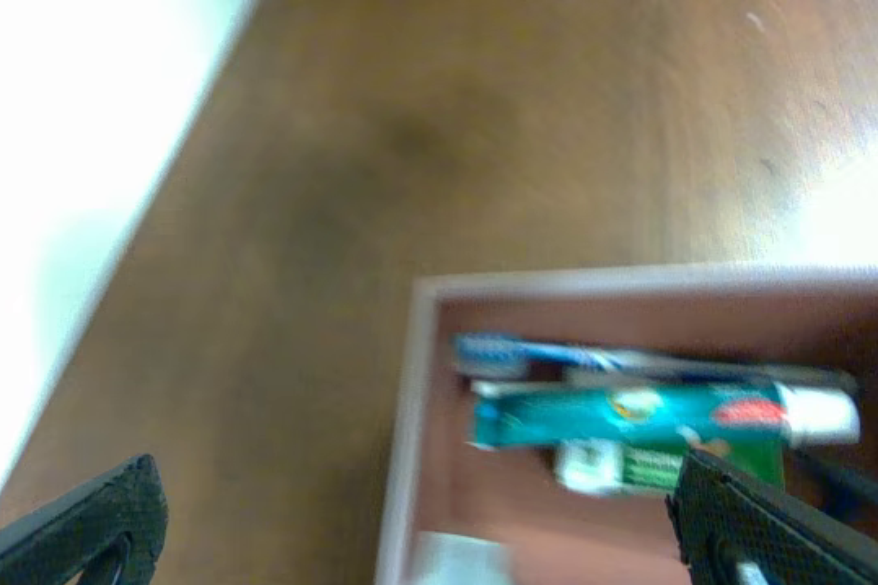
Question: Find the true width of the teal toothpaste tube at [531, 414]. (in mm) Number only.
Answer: 23

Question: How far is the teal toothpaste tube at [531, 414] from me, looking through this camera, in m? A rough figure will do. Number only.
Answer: 0.24

